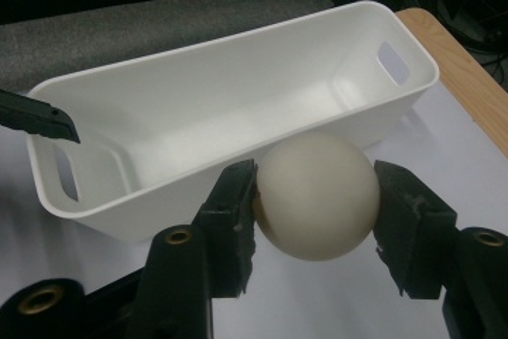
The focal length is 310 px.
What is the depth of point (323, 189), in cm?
8.4
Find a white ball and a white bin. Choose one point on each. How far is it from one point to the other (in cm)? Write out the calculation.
White ball: pixel (315, 206), depth ≈ 8.3 cm
White bin: pixel (182, 110), depth ≈ 26.8 cm
Offset in the image plane ≈ 11.4 cm
Depth offset = 26.8 - 8.3 = 18.5 cm
Total distance = sqrt(offset in the image plane^2 + depth offset^2) = sqrt(11.4^2 + 18.5^2) = 21.7 cm
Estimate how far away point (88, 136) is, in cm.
23.7
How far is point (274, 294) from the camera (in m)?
0.24
